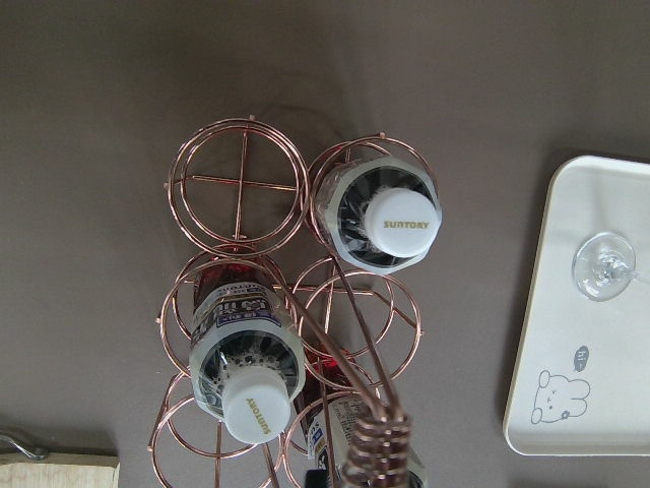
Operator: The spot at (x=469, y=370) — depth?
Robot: Roughly 469 mm from the viewpoint.
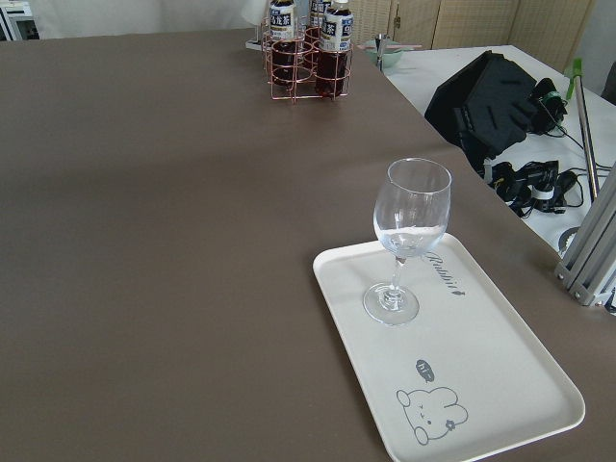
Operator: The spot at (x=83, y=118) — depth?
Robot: Roughly 932 mm from the viewpoint.
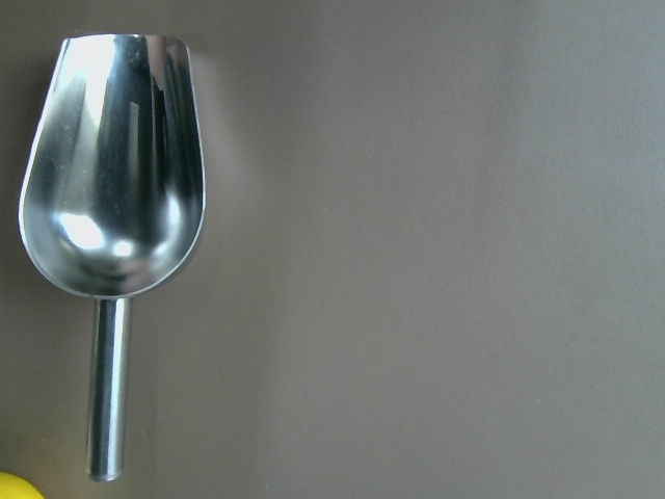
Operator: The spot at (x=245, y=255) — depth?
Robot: Roughly 287 mm from the viewpoint.
